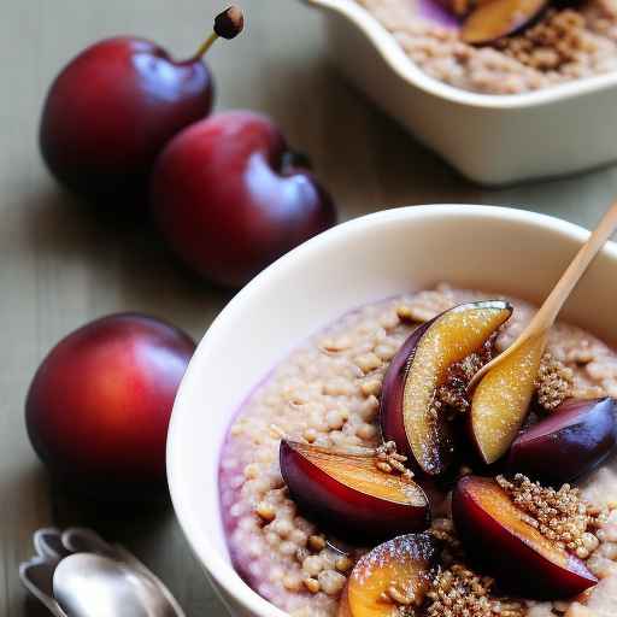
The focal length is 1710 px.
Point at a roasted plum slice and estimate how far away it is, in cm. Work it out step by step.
Position in the image: (427, 377)
Edges: (401, 451), (470, 303)
Apparent size = sqrt((470 - 401)^2 + (451 - 303)^2) = 163 px
Real size ≈ 4.3 cm
Distance = focal length * real size / apparent size = 1710 * 4.3 / 163 = 45.1 cm
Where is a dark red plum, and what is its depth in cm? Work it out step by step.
Position in the image: (107, 405)
Edges: (78, 489), (141, 316)
Apparent size = sqrt((141 - 78)^2 + (489 - 316)^2) = 184 px
Real size ≈ 5.6 cm
Distance = focal length * real size / apparent size = 1710 * 5.6 / 184 = 52.0 cm
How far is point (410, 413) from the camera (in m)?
0.443
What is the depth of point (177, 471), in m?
0.436
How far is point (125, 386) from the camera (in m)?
0.513
